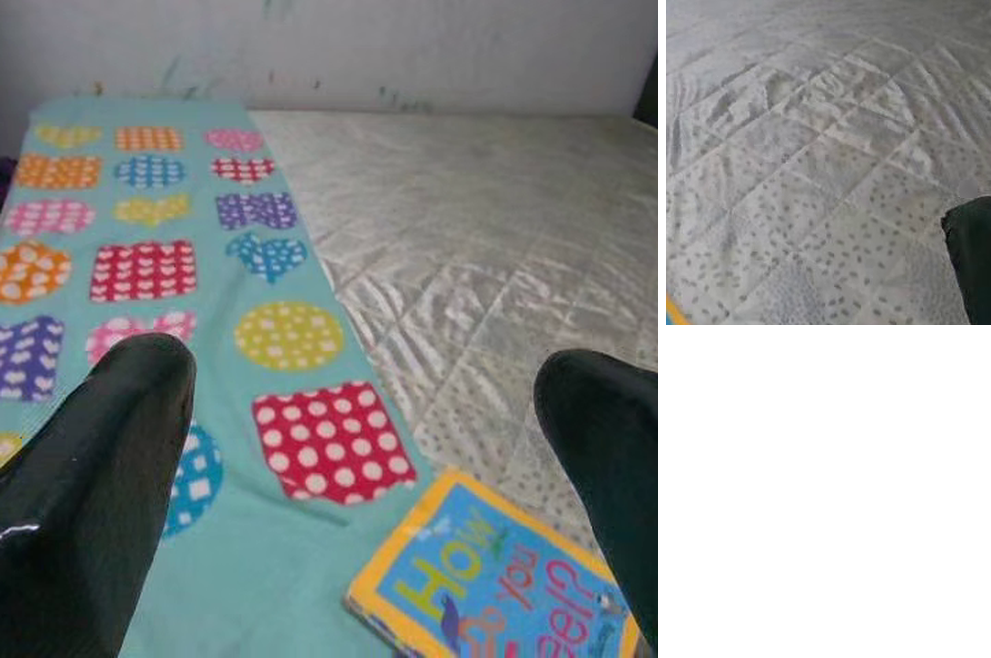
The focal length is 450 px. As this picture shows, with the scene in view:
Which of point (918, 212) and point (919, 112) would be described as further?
point (919, 112)

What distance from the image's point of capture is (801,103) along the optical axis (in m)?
0.74

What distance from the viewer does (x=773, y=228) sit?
1.776 feet

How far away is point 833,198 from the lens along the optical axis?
58.9 cm

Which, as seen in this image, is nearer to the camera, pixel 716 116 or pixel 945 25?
pixel 716 116

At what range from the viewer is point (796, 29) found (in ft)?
3.01

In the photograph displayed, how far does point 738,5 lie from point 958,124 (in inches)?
21.17

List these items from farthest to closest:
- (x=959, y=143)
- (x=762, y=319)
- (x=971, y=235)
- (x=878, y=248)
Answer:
1. (x=959, y=143)
2. (x=878, y=248)
3. (x=762, y=319)
4. (x=971, y=235)

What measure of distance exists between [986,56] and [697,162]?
0.59 m

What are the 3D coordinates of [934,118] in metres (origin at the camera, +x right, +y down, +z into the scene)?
(0.163, -0.067, 0.738)

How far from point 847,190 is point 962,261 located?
500 millimetres

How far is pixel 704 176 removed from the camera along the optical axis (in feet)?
1.95

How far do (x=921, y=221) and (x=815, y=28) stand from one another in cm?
51.0

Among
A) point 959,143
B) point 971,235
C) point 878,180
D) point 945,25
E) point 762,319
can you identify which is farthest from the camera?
point 945,25

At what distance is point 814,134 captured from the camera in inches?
26.80

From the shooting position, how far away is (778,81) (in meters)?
0.78

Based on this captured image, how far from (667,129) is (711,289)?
0.29m

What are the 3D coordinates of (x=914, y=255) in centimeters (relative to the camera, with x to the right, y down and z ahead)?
(9.9, 10.9, 53.6)

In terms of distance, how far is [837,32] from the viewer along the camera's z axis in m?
0.92

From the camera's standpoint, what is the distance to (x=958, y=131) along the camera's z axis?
0.72 metres

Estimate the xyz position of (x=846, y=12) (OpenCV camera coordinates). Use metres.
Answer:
(0.035, -0.314, 0.988)

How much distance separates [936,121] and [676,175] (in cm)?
40.4

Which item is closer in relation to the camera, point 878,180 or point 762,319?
point 762,319
